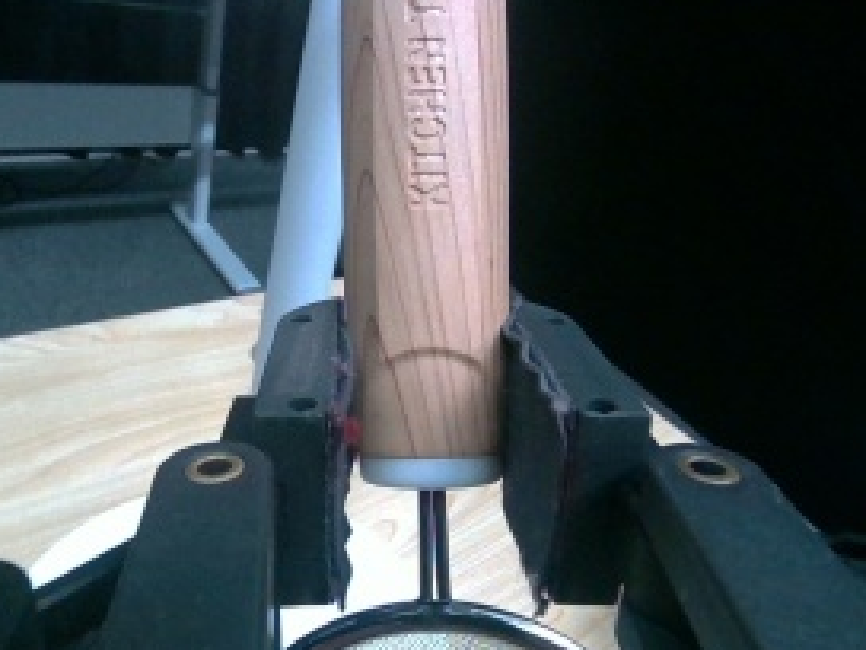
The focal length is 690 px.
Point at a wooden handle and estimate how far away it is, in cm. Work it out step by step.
Location: (425, 1)
Endpoints: (345, 221), (504, 221)
Apparent size = 504 − 345 = 159 px
Actual size ≈ 2.3 cm
Depth = focal length × actual size / apparent size = 690 × 2.3 / 159 = 10.0 cm
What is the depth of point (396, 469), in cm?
9.8
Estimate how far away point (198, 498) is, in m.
0.07
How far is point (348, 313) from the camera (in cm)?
10.6
